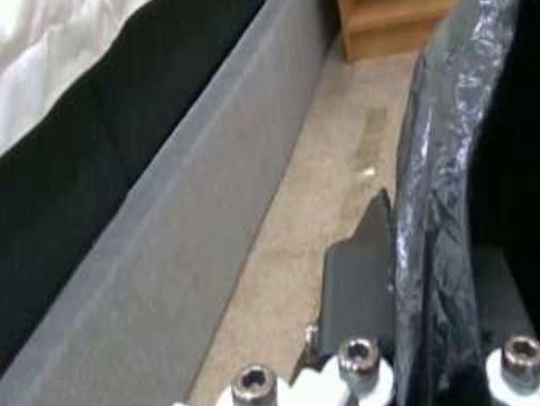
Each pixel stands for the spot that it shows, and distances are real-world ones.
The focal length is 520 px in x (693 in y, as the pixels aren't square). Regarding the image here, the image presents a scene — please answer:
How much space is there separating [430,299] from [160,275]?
0.530 metres

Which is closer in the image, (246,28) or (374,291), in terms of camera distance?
(374,291)

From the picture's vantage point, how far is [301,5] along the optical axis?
3.509ft

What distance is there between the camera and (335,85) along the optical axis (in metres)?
1.123

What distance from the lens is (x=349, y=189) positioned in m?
0.843

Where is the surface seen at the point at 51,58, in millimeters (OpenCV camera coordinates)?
(-172, -87, 456)

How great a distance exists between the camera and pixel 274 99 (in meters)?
0.903

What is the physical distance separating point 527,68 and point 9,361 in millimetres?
430

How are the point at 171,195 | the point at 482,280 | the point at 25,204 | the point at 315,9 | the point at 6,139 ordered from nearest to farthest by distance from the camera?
the point at 482,280 → the point at 6,139 → the point at 25,204 → the point at 171,195 → the point at 315,9

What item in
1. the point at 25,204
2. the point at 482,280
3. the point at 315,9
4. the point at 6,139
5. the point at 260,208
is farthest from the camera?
the point at 315,9

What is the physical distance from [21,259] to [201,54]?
0.367 meters

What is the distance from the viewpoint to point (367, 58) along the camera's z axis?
118.0 cm

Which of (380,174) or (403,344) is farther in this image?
(380,174)

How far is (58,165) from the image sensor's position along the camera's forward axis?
51.2 centimetres

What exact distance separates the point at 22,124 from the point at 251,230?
40.7 centimetres

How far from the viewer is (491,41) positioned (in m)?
0.109

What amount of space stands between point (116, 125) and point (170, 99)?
107 mm

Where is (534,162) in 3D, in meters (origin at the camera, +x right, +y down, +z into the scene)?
(0.084, -0.010, 0.155)

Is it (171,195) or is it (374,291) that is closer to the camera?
(374,291)

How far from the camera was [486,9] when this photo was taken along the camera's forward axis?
0.372 feet

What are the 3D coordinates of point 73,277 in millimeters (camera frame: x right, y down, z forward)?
(-178, 53, 515)

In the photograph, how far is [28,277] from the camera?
0.469 meters

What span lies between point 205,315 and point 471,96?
597 millimetres
